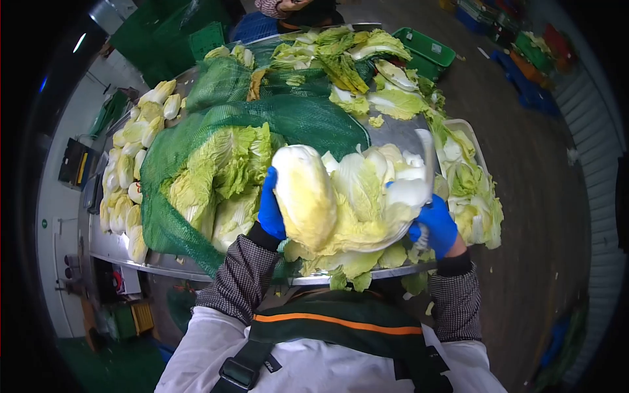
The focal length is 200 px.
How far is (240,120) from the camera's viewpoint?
0.440 meters

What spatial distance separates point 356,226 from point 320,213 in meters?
0.087

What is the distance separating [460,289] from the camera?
0.258m

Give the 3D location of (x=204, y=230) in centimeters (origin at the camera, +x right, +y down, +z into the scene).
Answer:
(-30.5, 6.4, 42.8)

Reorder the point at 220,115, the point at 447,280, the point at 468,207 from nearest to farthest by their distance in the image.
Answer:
the point at 447,280, the point at 220,115, the point at 468,207

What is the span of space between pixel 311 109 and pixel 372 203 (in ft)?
1.012

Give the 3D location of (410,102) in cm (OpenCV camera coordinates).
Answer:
(27.8, -34.2, 56.9)

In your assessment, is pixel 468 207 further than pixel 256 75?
Yes

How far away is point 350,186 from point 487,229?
0.647m

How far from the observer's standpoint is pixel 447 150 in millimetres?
762

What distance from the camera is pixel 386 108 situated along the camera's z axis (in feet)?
1.953

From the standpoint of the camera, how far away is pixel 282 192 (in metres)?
0.321

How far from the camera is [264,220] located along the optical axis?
35.2cm

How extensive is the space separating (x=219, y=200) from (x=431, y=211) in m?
0.508

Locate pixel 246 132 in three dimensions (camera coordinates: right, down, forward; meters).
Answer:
(-0.204, -0.180, 0.454)

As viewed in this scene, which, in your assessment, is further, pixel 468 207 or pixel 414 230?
pixel 468 207

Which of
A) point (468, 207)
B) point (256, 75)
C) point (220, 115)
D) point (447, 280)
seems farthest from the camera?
point (468, 207)

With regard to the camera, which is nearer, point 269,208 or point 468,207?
point 269,208

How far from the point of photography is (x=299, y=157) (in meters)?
0.307

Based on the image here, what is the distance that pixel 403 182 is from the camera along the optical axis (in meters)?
0.301

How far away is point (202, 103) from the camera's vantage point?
0.528 meters

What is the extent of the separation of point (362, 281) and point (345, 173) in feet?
0.881

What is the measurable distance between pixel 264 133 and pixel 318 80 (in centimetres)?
33.9
